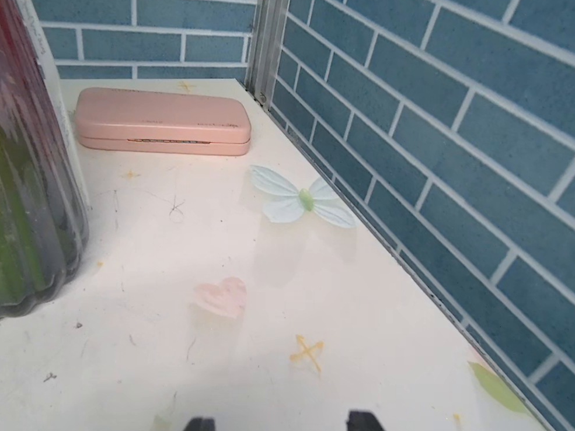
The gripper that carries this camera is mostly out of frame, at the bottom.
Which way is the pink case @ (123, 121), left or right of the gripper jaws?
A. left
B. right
A. left
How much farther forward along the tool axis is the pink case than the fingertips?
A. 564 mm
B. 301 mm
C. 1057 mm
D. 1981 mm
B. 301 mm
